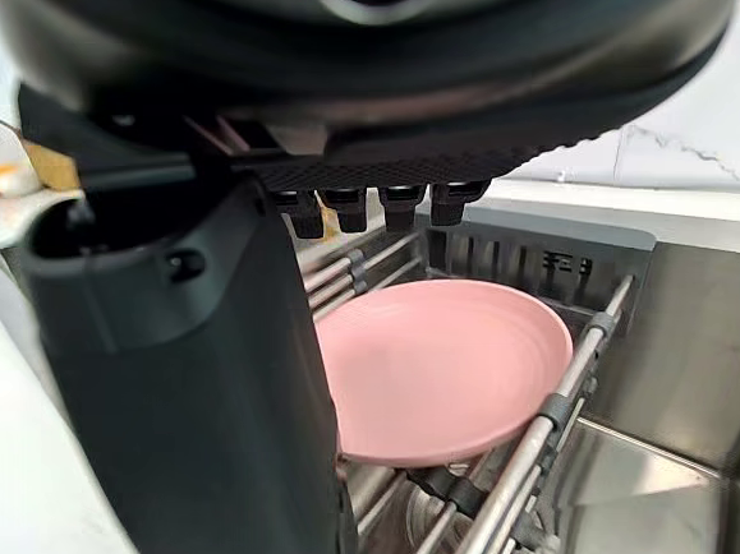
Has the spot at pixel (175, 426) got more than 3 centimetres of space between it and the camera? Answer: yes
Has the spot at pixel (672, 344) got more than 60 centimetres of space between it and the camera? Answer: no
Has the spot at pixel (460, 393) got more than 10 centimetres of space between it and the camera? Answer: yes
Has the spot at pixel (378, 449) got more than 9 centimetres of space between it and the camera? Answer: yes
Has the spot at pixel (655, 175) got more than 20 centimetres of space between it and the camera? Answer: yes
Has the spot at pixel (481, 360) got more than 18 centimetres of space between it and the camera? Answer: yes
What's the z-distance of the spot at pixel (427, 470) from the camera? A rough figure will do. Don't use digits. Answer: twenty-two centimetres
